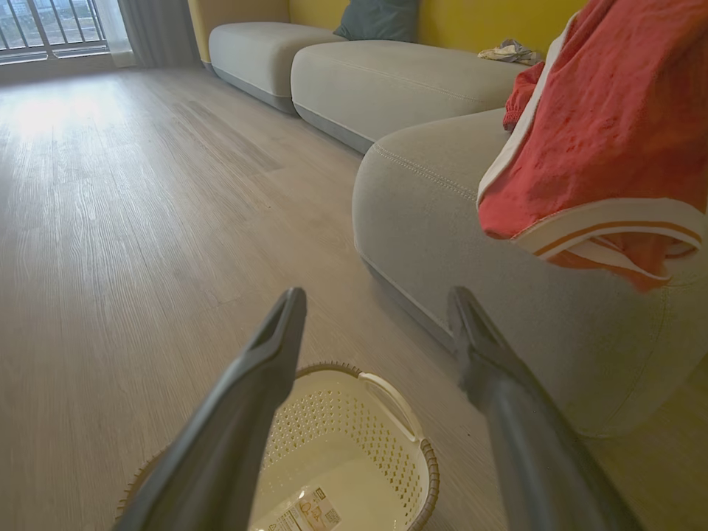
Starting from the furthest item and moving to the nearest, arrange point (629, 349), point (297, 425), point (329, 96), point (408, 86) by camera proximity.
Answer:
1. point (329, 96)
2. point (408, 86)
3. point (297, 425)
4. point (629, 349)

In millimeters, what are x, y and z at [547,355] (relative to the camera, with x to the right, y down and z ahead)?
(231, 108, 418)

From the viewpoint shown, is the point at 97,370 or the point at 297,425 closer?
the point at 297,425

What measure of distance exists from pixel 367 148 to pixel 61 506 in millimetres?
1202

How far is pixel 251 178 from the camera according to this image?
130.6 centimetres

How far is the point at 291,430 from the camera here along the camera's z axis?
0.513 metres

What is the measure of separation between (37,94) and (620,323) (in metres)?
3.135

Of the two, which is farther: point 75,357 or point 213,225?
point 213,225

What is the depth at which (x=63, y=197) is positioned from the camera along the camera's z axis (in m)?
1.202

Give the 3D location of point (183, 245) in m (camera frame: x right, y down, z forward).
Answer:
(-0.441, -0.051, 0.983)

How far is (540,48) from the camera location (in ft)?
3.908

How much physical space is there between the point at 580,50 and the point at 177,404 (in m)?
0.696

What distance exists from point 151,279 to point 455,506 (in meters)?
0.775

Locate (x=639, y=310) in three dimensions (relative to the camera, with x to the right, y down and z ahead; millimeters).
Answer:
(288, 46, 340)

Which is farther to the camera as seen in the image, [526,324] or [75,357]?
[75,357]

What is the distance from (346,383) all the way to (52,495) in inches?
17.02

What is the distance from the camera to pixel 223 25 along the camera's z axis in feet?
7.523

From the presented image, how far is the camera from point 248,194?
3.955 ft

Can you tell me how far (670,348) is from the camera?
344mm

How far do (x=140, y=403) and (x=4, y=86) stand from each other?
3.006 meters

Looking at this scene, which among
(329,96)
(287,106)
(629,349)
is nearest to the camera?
(629,349)

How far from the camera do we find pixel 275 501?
1.612 ft

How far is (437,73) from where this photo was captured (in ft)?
3.412
